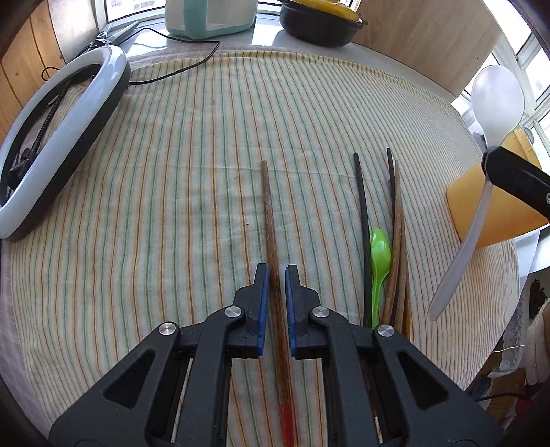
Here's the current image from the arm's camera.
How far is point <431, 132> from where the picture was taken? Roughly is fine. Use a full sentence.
Along the camera's viewing axis, point <431, 132> is 25 cm out.
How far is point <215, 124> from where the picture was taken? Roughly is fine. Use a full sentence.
Along the camera's viewing axis, point <215, 124> is 16 cm out.
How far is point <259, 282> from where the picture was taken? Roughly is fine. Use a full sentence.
Along the camera's viewing axis, point <259, 282> is 10 cm out.
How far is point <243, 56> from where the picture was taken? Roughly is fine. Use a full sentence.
Along the camera's viewing axis, point <243, 56> is 22 cm out.
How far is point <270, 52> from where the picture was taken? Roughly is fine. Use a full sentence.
Along the camera's viewing axis, point <270, 52> is 22 cm out.
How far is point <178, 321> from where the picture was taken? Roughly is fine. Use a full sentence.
Along the camera's viewing axis, point <178, 321> is 11 cm out.
